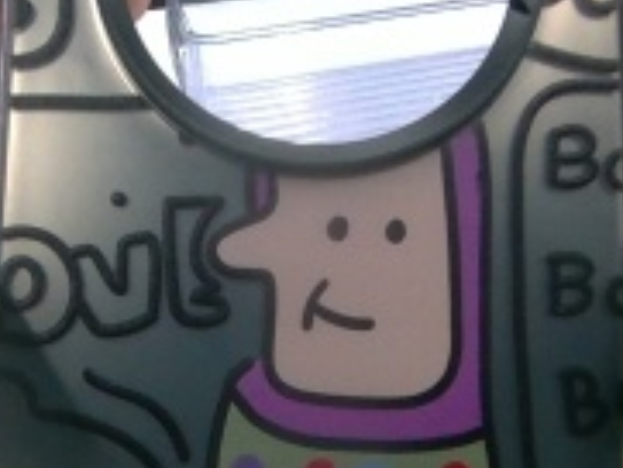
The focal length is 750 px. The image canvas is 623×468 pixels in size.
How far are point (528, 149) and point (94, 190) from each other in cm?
4.6

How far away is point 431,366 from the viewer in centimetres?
7.8

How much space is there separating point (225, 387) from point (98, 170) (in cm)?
2.6

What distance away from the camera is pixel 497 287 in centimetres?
7.9

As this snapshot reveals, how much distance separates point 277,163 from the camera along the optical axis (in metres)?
0.08

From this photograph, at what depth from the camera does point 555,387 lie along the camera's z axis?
0.257ft

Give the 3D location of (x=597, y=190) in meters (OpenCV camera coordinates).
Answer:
(0.030, -0.005, 0.083)

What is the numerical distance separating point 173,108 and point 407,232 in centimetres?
2.7

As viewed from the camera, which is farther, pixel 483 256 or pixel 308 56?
pixel 308 56

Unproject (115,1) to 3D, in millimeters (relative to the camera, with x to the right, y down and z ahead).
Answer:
(-21, -25, 78)

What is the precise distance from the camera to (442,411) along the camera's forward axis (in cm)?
7.7

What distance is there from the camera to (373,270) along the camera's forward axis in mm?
78

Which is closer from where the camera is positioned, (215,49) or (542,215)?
(542,215)

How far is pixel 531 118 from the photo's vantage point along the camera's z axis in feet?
0.27

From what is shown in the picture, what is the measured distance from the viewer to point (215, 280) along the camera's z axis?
0.254 feet

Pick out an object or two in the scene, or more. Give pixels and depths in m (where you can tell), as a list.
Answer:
- large ring cut-out (318, 125)
- smoky translucent phone case (318, 342): 0.078 m

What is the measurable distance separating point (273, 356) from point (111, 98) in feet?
0.10
